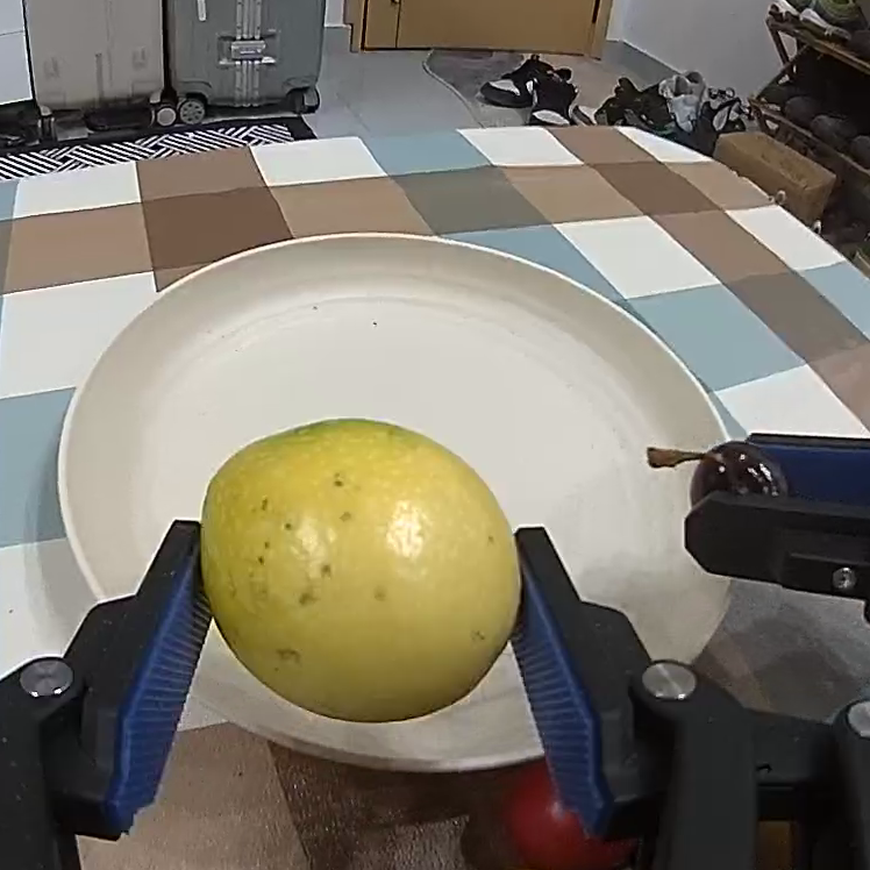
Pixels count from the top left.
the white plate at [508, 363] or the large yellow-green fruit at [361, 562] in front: large yellow-green fruit
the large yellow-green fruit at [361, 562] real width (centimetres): 4.6
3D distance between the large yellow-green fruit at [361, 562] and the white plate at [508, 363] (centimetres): 17.6
